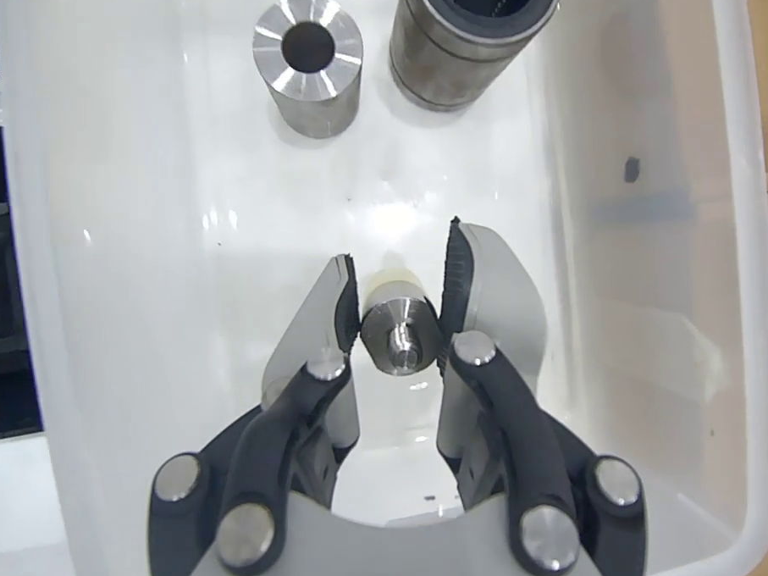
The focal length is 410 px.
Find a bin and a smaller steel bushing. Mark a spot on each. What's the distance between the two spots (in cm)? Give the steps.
Bin: at (734, 164), depth ≈ 11.1 cm
Smaller steel bushing: at (312, 58), depth ≈ 14.5 cm
Difference in the image plane ≈ 13.7 cm
Depth difference = 14.5 − 11.1 = 3.4 cm
Distance = √(difference in the image plane² + depth difference²) = √(13.7² + 3.4²) = 14.1 cm
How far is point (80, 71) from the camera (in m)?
0.12
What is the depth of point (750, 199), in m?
0.11
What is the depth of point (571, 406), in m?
0.21
